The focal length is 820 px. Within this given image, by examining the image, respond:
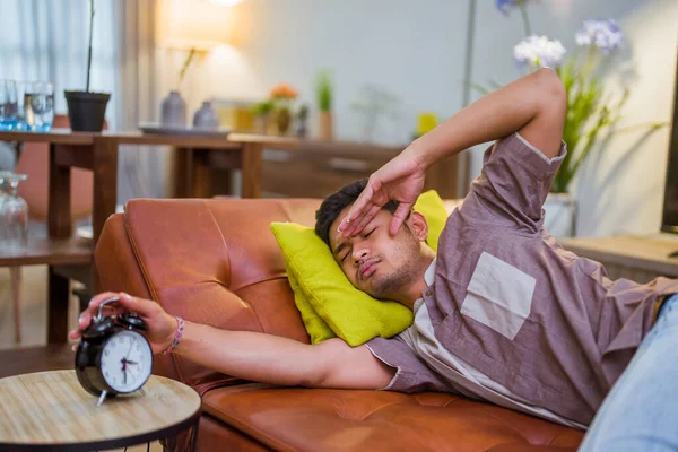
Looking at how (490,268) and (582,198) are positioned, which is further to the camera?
(582,198)

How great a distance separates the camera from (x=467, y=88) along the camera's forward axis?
4.36 m

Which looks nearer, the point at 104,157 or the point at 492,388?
the point at 492,388

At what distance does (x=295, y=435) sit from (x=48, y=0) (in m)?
5.03

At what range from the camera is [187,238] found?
186cm

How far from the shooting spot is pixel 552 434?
153 cm

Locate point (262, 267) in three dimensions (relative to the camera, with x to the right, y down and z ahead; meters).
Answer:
(-0.18, 0.10, 1.93)

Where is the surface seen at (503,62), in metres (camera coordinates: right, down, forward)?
(0.83, -0.83, 4.14)

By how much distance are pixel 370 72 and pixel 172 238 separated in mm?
3333

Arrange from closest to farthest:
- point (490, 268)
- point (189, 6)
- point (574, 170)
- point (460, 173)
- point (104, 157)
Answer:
1. point (490, 268)
2. point (104, 157)
3. point (574, 170)
4. point (460, 173)
5. point (189, 6)

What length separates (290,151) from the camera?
4879 millimetres

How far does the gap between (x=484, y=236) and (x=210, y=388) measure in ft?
2.07

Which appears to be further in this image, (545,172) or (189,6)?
(189,6)

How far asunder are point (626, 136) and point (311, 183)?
5.96 feet

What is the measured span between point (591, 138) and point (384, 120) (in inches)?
59.0

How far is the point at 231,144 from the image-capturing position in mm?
3020

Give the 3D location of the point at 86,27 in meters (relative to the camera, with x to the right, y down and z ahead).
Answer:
(-1.80, -1.42, 5.85)

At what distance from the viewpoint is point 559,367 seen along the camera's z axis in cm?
153

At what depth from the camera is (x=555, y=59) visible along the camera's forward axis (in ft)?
11.2

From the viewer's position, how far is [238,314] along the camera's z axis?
1.78 meters

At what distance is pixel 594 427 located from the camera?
1221 mm

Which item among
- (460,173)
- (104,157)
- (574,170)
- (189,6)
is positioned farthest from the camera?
(189,6)

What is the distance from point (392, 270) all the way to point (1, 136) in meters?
1.36
